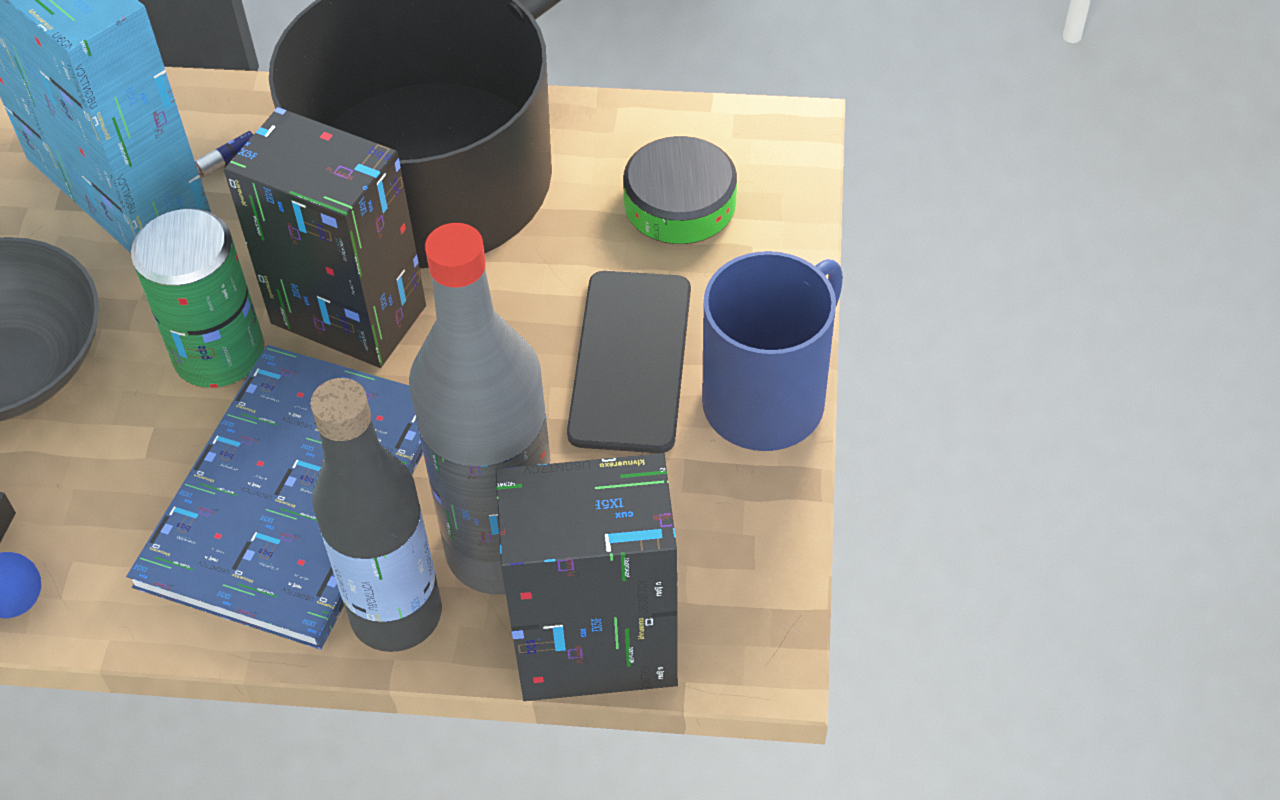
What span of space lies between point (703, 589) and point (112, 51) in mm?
523

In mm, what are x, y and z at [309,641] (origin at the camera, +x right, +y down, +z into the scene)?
(-210, 154, 1117)

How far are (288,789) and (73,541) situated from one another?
0.900 m

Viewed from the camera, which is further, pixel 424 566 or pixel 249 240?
pixel 249 240

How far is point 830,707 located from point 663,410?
926 mm

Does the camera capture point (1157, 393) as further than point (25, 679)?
Yes

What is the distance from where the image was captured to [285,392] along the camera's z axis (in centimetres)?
121.7

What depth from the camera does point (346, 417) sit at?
938 mm

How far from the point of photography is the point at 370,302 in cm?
119.2

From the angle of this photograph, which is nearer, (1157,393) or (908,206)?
(1157,393)

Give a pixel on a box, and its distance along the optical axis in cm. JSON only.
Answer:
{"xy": [590, 575], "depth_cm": 97.5}

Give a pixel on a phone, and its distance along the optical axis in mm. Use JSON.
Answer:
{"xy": [630, 362], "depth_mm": 1235}

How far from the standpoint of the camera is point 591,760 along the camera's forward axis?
2.009 metres

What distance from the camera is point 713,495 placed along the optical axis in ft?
3.865

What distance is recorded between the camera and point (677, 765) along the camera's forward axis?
78.88 inches

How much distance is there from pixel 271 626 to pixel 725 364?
33.5cm

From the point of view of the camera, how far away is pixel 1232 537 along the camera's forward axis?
2166 millimetres

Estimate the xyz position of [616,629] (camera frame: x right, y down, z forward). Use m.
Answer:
(-0.014, 0.134, 1.028)

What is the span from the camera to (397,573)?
1043 mm
